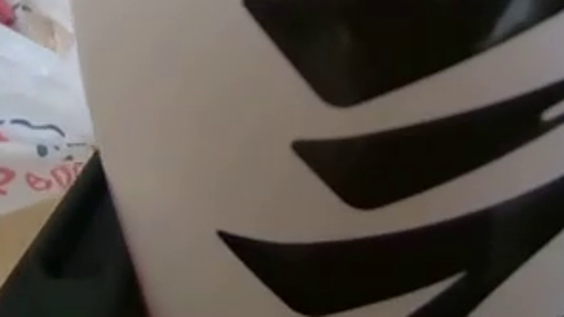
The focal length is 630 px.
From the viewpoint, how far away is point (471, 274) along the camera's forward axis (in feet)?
0.212

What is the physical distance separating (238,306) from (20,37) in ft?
0.564

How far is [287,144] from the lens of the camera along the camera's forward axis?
57mm

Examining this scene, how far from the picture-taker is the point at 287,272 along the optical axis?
0.217ft

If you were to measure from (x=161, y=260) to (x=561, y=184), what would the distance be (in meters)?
0.044

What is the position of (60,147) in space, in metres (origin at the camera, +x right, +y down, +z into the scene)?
(-0.079, -0.004, 0.225)

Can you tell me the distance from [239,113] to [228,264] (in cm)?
1.9

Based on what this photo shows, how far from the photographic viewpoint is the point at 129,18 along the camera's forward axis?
56 mm

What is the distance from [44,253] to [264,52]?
48 millimetres

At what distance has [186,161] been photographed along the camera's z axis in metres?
0.062

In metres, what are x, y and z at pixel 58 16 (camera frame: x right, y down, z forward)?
(-0.131, -0.084, 0.362)

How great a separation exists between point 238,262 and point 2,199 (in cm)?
18.3

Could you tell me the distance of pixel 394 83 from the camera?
0.053 meters

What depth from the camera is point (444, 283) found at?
0.213 ft

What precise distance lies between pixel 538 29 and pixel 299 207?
0.089 feet

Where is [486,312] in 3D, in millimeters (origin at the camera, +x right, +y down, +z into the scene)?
(22, 17, 68)

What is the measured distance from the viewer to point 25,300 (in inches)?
3.02

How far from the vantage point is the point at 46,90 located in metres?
0.215
